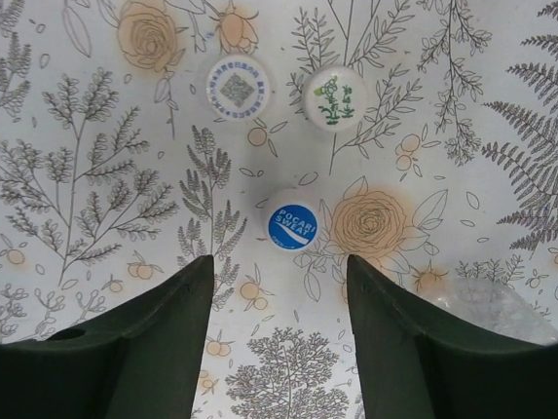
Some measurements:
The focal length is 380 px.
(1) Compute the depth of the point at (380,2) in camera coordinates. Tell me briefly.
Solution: Maybe 16.8cm.
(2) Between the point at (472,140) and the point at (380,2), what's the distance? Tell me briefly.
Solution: 8.2cm or so.
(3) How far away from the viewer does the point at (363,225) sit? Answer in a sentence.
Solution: I'd say 20.9cm.
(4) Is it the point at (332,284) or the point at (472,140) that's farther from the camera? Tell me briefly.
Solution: The point at (332,284).
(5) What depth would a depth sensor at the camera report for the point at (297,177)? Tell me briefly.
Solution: About 19.7cm from the camera.
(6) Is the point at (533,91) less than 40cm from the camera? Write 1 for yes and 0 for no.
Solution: 1
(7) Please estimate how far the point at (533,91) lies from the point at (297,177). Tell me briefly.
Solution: About 12.3cm apart.
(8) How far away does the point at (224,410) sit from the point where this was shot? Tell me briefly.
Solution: Depth: 25.7cm.
